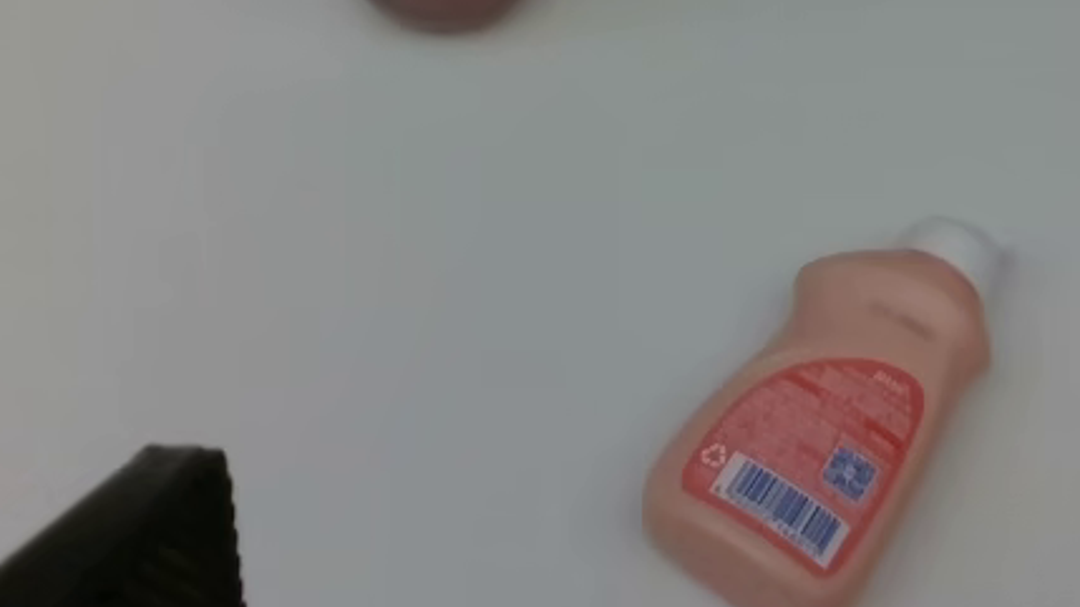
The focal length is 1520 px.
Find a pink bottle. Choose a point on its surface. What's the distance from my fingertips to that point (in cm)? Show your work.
Where the fingertips would meet: at (696, 487), depth ≈ 12.4 cm
Pink bottle: at (779, 494), depth ≈ 35.4 cm
Forward = object depth - fingertip depth = 35.4 - 12.4 = 23.0 cm
Right of the fingertips ≈ 2.5 cm
Down from the fingertips ≈ 5.8 cm
Total distance = √(forward² + right² + down²) = √(23.0² + 2.5² + 5.8²) = 23.9 cm
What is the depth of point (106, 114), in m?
0.441
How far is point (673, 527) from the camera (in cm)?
35.8
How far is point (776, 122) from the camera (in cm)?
45.2
